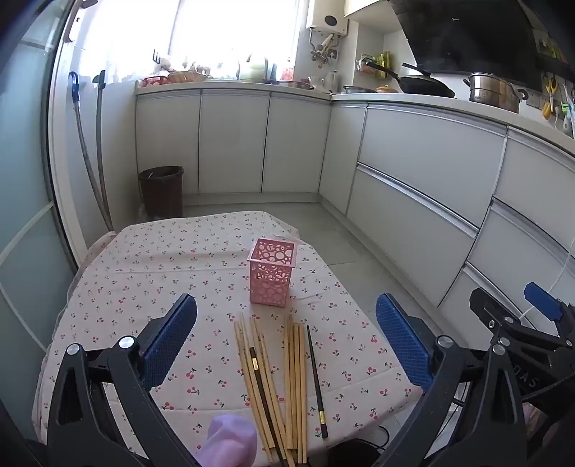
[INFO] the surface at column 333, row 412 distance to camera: 0.222 m
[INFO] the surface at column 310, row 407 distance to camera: 0.229 m
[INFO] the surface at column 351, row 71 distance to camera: 1.347 m
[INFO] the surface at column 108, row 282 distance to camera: 0.359 m
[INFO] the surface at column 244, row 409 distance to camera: 0.218 m
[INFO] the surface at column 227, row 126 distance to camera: 1.127 m
